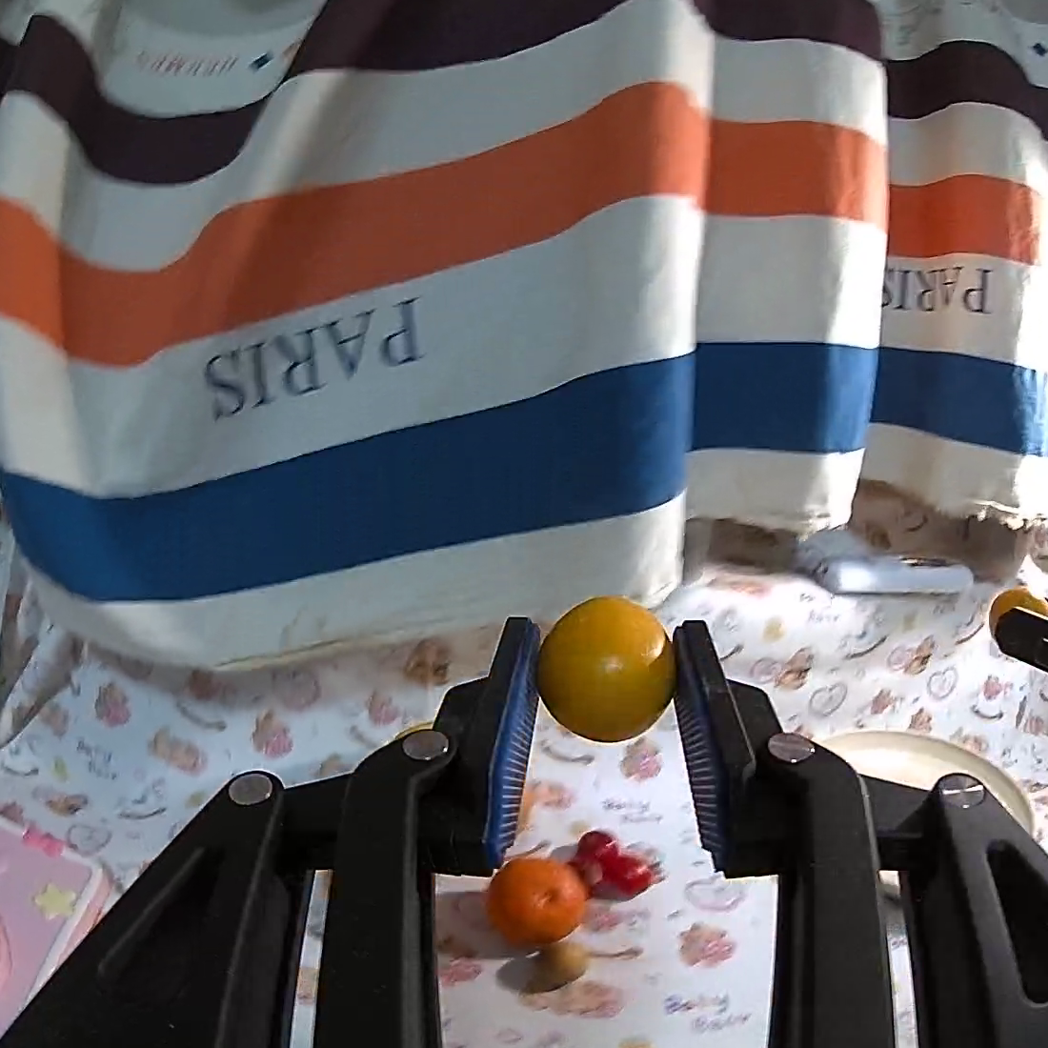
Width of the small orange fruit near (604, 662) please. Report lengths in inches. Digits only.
1.1
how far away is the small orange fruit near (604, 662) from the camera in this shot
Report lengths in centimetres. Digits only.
10.6
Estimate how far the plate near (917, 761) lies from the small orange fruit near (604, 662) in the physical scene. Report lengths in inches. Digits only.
17.0
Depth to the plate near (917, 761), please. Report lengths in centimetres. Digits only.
38.9
